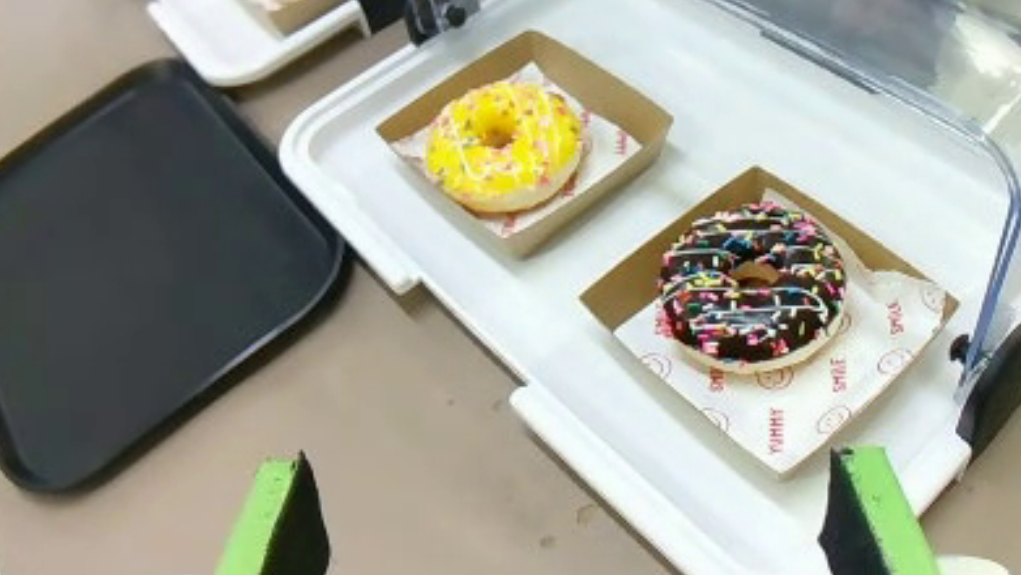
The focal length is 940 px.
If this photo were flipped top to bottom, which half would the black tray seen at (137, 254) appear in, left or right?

left

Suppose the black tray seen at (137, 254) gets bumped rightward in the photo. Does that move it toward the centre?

yes

